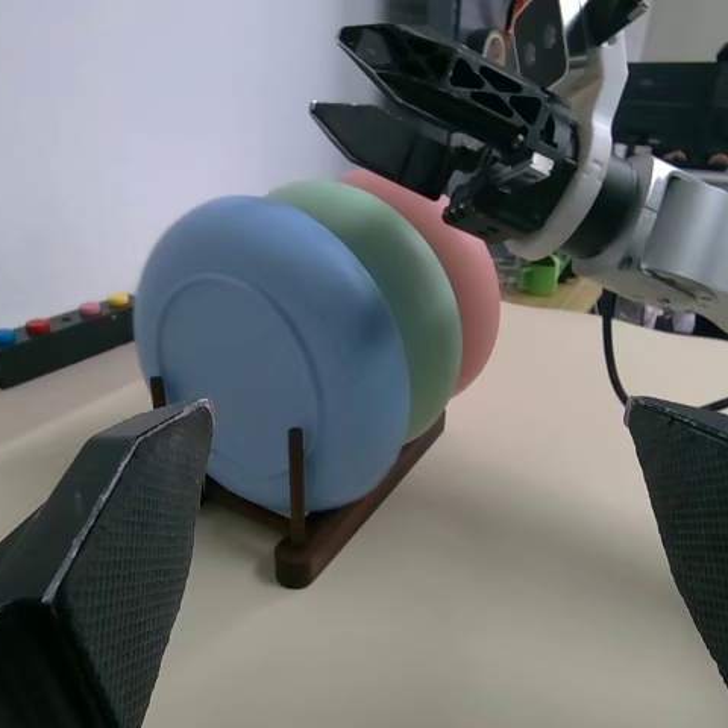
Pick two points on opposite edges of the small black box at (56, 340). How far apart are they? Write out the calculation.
True size ≈ 5.1 cm
Edge pixels: (49, 317), (64, 365)
Apparent size = sqrt((64 - 49)^2 + (365 - 317)^2) = 50 px
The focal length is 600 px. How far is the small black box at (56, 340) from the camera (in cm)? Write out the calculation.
Depth = focal length * true size / apparent size = 600 * 5.1 / 50 = 61.2 cm
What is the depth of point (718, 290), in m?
0.25
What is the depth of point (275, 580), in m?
0.33
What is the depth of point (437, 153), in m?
0.27
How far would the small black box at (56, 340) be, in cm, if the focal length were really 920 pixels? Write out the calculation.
Depth = focal length * true size / apparent size = 920 * 5.1 / 50 = 93.8 cm
